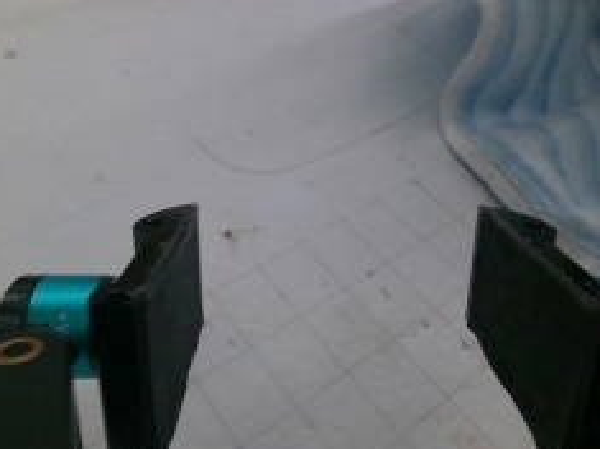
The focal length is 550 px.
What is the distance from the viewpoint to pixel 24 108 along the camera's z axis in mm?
234

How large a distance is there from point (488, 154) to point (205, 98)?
129 mm

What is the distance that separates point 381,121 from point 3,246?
0.164 metres

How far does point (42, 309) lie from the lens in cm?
7.6

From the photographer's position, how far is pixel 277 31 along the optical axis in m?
0.298

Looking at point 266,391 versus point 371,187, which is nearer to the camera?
point 266,391

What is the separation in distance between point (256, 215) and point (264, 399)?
7.2cm

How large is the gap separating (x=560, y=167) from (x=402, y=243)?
91 mm

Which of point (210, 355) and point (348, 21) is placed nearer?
point (210, 355)

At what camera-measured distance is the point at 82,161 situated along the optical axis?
21.6 centimetres

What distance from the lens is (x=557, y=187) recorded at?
23.6cm

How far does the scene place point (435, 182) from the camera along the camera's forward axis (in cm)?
23.1

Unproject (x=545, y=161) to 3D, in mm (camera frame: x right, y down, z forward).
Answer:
(107, -27, 245)

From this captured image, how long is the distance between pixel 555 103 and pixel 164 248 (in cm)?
23.5

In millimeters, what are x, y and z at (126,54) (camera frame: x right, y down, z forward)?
(-85, -84, 268)

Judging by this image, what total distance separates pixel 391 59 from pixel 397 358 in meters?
0.175

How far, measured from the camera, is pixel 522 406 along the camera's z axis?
3.43 inches

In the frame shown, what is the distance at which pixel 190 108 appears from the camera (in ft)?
0.808

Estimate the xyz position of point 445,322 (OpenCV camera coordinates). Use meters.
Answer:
(0.048, 0.033, 0.185)

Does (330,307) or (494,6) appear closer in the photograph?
(330,307)

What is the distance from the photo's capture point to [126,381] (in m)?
0.073

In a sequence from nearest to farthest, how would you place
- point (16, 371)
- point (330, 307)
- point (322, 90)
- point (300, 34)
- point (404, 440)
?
point (16, 371) → point (404, 440) → point (330, 307) → point (322, 90) → point (300, 34)

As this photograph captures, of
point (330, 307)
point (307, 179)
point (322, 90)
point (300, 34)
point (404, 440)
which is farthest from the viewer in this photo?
point (300, 34)
